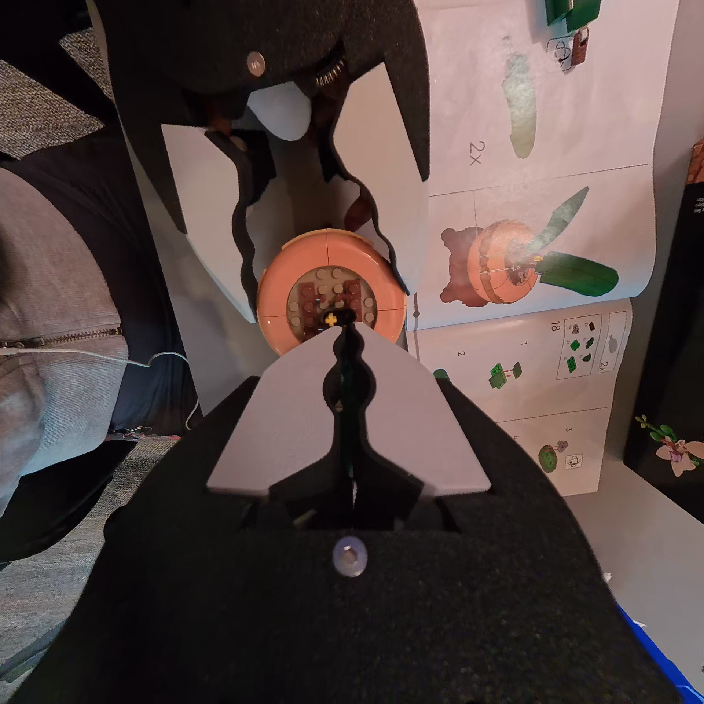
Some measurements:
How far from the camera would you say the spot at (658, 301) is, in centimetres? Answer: ~23.3 centimetres
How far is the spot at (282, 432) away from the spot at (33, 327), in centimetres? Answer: ~26.2 centimetres
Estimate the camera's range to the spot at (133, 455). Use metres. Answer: ~1.077 metres
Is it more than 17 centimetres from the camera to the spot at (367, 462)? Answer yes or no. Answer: no
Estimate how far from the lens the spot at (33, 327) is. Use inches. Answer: ~8.6 inches
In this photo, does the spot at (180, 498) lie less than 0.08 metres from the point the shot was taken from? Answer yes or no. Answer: yes
